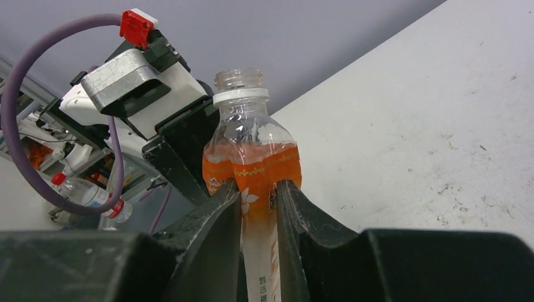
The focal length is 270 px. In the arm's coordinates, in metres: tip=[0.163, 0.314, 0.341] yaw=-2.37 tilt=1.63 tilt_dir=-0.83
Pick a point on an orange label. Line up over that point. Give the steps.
Orange label: pixel (258, 175)
Going straight down, the gripper lands at: (259, 184)
Error right in the picture ≈ 0.010 m
Error up in the picture ≈ -0.010 m, after correcting for the viewing angle (in raw pixels, the point is above the landing spot)
Picture right, in the arm's axes = (cos(yaw), sin(yaw)) = (cos(-2.37), sin(-2.37)) = (-0.717, -0.697)
Picture up, in the arm's axes = (-sin(yaw), cos(yaw)) = (0.697, -0.717)
Move = error right · picture right + error up · picture up = 0.010 · (-0.717, -0.697) + (-0.010) · (0.697, -0.717) = (-0.014, 0.000) m
Target = tip + move = (0.163, 0.314) + (-0.014, 0.000) = (0.149, 0.314) m
Distance to move = √((-0.014)² + 0.000²) = 0.014 m
Already lined up (within 0.02 m)? 0.014 < 0.02, so yes
